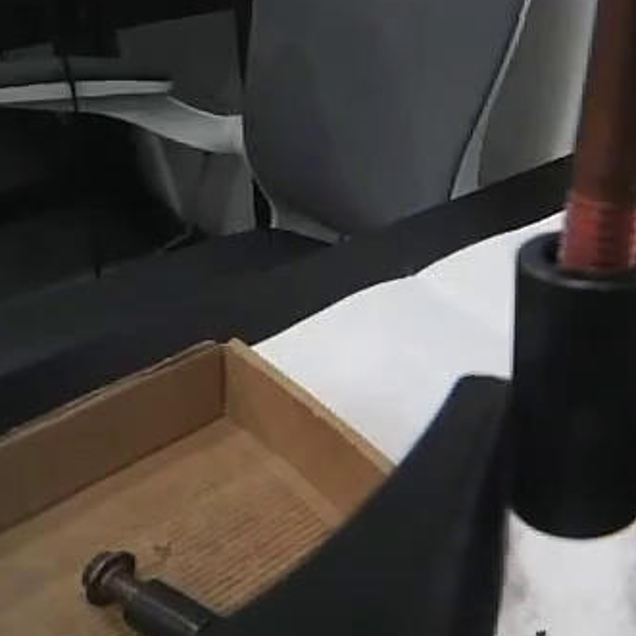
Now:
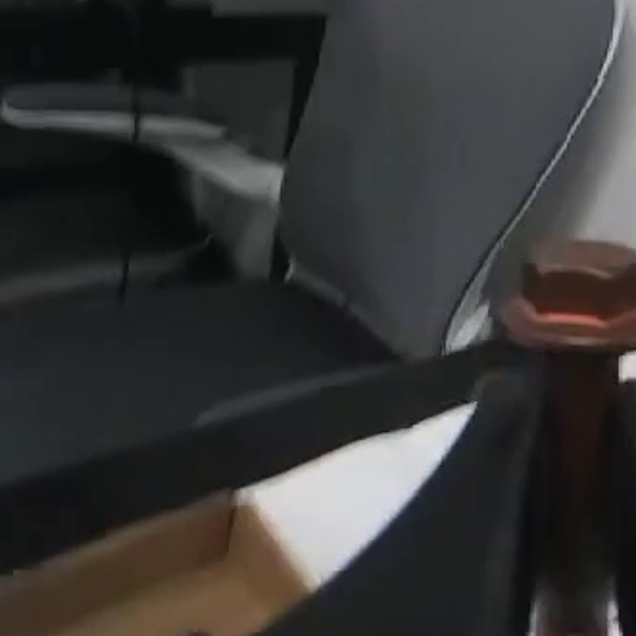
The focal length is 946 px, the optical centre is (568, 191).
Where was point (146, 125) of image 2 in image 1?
[84, 93]
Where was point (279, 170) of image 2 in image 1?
[238, 116]
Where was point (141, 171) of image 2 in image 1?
[110, 192]
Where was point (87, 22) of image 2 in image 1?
out of view
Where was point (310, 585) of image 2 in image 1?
[327, 406]
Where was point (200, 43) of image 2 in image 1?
[125, 2]
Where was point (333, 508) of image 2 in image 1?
[345, 354]
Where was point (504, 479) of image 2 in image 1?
on the gripper
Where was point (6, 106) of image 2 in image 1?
out of view
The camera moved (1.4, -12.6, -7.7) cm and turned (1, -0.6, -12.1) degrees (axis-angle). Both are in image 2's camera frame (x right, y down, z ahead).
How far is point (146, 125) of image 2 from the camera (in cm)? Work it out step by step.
Same point in image 1: (84, 93)
Lens distortion: small
Corrected for the turn = (84, 93) rotated by (-1, 0.6, 12.1) degrees = (127, 13)
Parallax in y = 13 - 125 = -112 px
Pixels from centre = 13 - 191 = -178 px
Depth = (focal length × move down - pixels from centre × move ahead) / parallax = (946 × (-12.6) - (-178) × (-7.7)) / (-112) = (-11919.6 - 1370.6) / (-112) = -13290.2 / (-112) = 118.7 cm
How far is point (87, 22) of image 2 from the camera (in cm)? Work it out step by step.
Same point in image 1: out of view, so can't triangulate
Depth ≈ 118.7 cm
